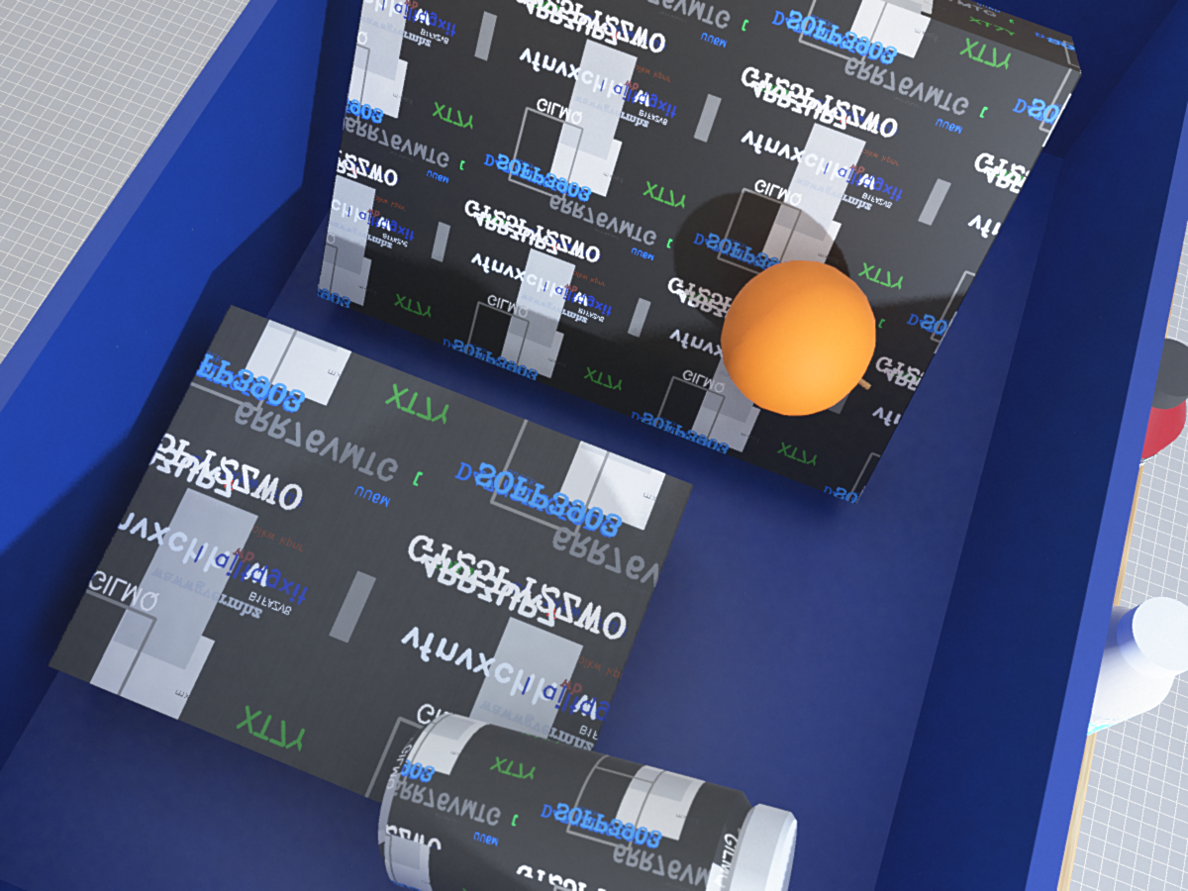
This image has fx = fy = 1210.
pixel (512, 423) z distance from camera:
53 cm
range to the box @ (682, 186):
53 cm
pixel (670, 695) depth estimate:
57 cm
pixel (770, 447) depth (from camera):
59 cm
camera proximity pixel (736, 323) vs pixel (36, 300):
pixel (736, 323)
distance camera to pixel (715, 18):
49 cm
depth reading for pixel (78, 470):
50 cm
